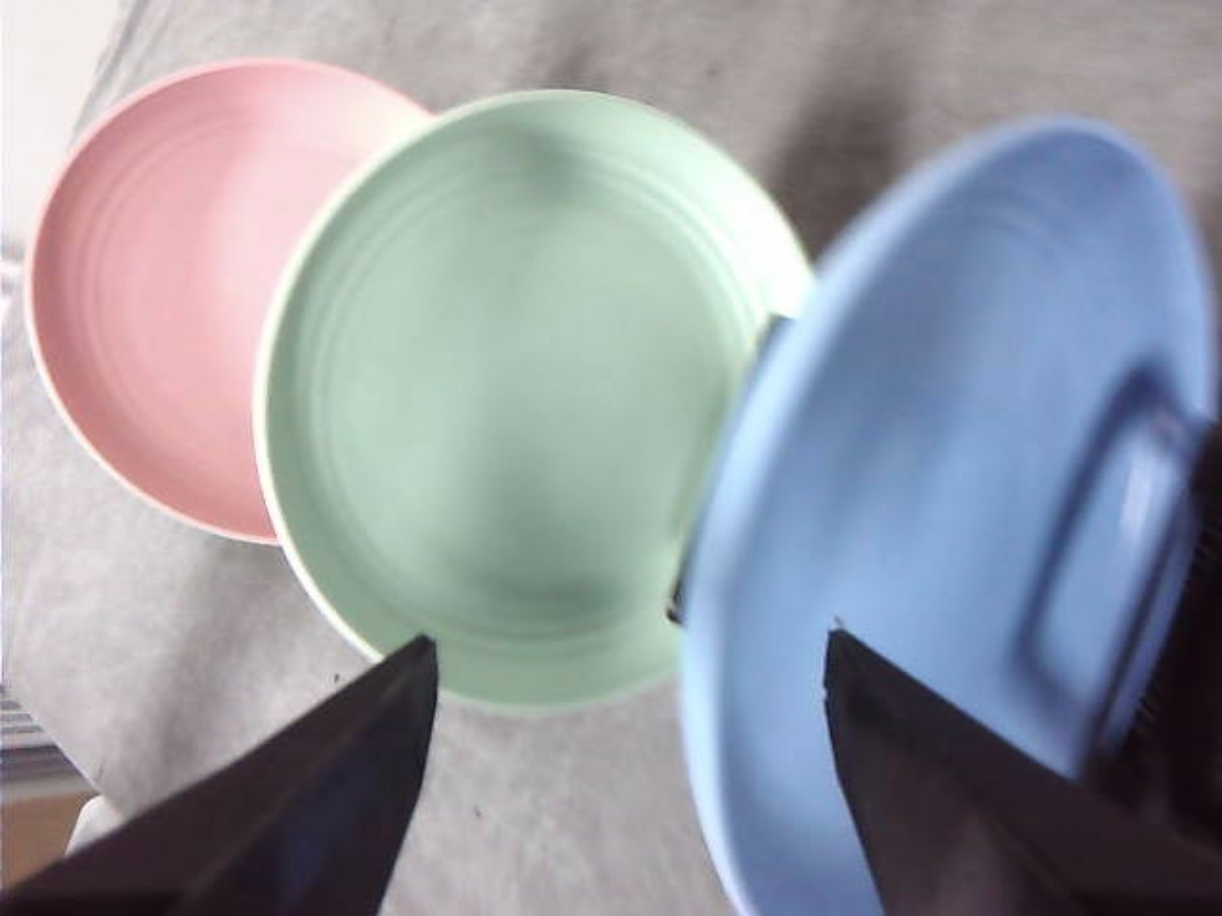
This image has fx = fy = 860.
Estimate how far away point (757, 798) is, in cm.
16.2
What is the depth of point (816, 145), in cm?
36.3
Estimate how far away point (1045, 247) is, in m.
0.200
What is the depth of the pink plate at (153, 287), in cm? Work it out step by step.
Real size ~ 17.6 cm
Opposite edges: (120, 478), (272, 60)
Size in pixels = sqrt((272 - 120)**2 + (478 - 60)**2) = 445 px
Distance = focal length * real size / size in pixels = 860 * 17.6 / 445 = 34.0 cm
